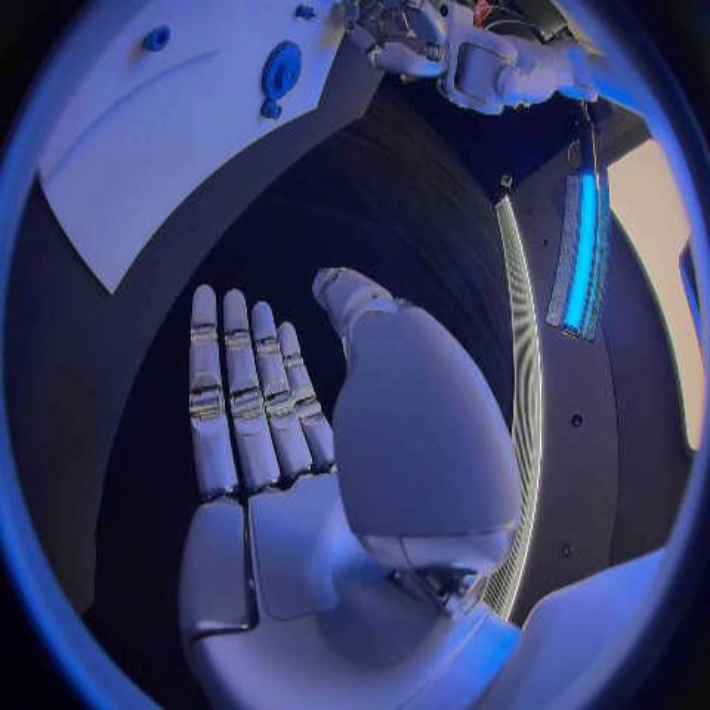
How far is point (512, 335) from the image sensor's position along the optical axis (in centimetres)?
158.1

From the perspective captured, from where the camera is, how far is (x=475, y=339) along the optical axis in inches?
43.59

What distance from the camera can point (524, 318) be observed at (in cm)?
158.7

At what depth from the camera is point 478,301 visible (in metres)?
1.210

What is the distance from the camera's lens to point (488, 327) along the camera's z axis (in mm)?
1255

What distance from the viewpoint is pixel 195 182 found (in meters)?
0.139

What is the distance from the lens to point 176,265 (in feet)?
0.584

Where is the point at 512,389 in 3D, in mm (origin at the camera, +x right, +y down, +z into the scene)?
(1412, 254, 1397)

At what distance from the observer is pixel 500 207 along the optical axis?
2106 millimetres

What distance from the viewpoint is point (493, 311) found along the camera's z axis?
1.354 metres
